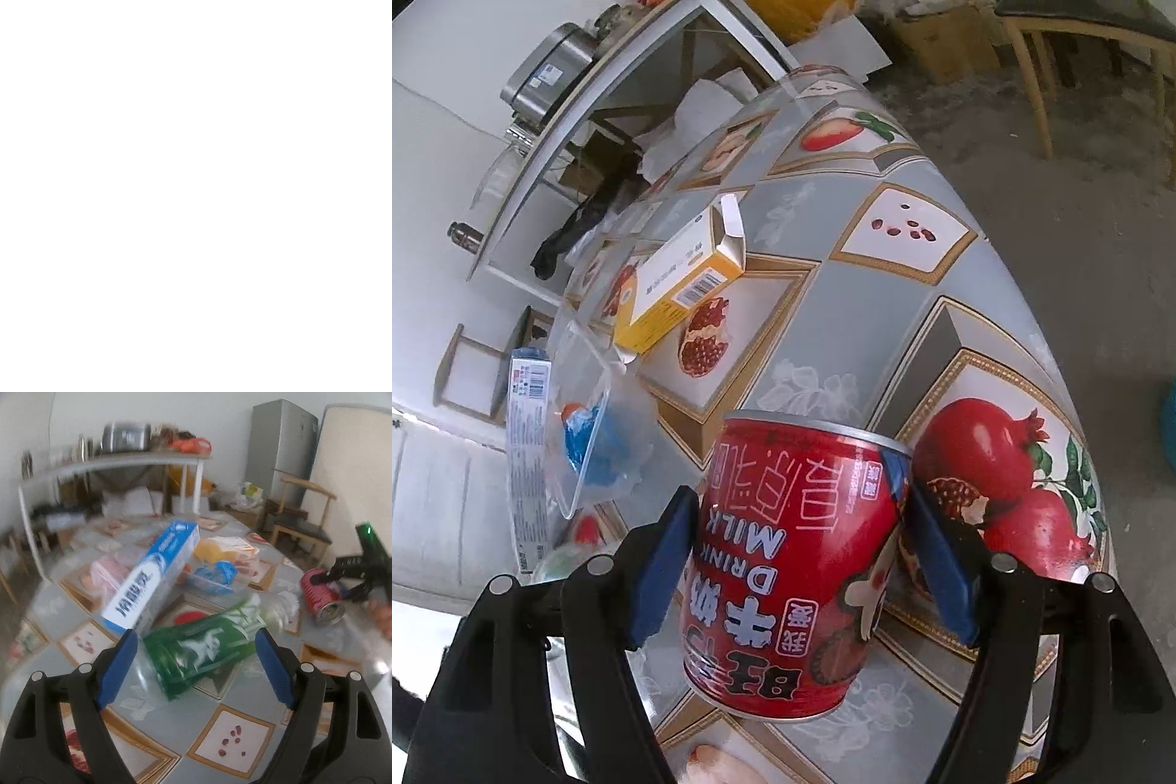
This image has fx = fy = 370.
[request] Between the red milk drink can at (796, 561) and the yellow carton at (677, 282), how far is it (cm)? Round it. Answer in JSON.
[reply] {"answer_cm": 21}
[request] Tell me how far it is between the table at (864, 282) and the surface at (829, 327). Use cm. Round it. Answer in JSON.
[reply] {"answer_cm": 3}
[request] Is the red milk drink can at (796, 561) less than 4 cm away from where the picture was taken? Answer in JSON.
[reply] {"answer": false}
